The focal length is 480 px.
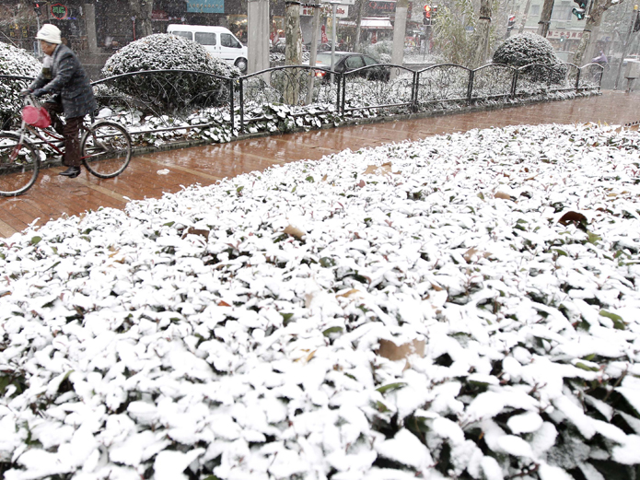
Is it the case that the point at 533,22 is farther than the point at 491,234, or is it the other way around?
the point at 533,22

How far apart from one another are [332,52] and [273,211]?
8.12m

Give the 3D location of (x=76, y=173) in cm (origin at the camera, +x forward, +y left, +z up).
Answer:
(553, 281, 77)

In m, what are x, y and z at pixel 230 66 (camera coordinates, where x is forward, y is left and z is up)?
(10.11, 1.88, 3.64)

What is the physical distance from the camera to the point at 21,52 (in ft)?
25.1

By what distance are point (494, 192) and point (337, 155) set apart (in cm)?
317

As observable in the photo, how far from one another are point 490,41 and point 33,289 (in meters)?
21.5

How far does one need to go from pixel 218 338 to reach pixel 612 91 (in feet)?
76.5

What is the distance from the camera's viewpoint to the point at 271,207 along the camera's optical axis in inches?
143

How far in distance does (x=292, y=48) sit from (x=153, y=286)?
876cm

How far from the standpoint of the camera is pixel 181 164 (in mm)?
6573

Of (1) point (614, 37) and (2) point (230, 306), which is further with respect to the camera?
(1) point (614, 37)

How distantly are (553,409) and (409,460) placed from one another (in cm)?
54

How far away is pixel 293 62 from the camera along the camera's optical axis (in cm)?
1017

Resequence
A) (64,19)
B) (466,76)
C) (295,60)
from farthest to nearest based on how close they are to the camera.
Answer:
(64,19) > (466,76) > (295,60)

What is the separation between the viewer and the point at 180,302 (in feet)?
7.23

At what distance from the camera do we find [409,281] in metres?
2.31

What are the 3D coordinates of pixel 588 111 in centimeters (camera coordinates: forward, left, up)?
(1312, -721, 346)

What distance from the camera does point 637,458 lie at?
1407 millimetres

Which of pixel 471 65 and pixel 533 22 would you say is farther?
pixel 533 22

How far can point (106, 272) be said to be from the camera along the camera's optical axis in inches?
103

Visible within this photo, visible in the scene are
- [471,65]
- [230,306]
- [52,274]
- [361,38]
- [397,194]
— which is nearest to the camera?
[230,306]

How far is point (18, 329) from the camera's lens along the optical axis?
2.13 meters
